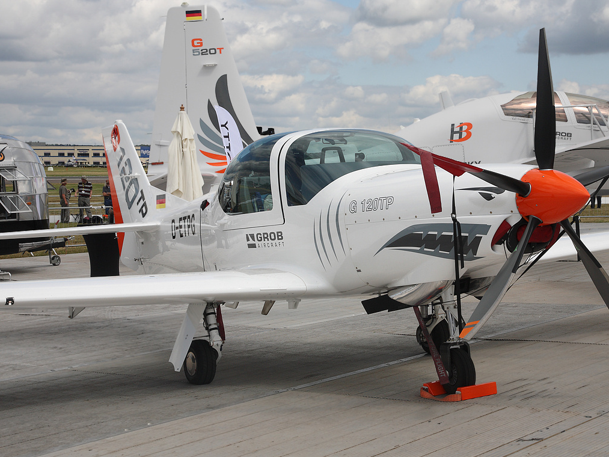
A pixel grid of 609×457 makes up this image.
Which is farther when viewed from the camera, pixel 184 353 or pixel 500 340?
pixel 500 340

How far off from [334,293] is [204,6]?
14.0m

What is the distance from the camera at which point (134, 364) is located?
23.9 feet

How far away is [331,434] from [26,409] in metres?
2.76

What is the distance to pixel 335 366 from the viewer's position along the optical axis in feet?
21.4

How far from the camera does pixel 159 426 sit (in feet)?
15.6

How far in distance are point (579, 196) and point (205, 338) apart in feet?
11.7

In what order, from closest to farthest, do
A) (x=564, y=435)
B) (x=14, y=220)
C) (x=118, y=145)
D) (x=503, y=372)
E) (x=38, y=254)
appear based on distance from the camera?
(x=564, y=435), (x=503, y=372), (x=118, y=145), (x=14, y=220), (x=38, y=254)

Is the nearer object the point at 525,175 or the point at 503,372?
the point at 525,175

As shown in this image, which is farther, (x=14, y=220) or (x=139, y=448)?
(x=14, y=220)

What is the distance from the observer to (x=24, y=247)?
17.1m

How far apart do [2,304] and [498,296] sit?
12.3ft

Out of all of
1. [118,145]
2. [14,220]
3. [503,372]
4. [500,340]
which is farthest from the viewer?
[14,220]

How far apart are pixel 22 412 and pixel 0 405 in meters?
0.41

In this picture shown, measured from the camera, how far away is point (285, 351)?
24.6 feet

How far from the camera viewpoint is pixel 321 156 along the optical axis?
5.81 metres

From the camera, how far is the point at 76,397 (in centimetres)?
586

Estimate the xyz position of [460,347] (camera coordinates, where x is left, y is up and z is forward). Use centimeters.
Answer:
(-119, -91, 497)

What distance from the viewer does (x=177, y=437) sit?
444 cm

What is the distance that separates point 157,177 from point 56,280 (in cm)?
1195

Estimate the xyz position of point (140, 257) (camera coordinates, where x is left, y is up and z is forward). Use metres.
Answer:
(2.15, -0.38, 8.66)

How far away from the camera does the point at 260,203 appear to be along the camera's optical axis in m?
6.18

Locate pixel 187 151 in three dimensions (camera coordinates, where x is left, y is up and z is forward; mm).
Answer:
(2383, 1572, 13414)
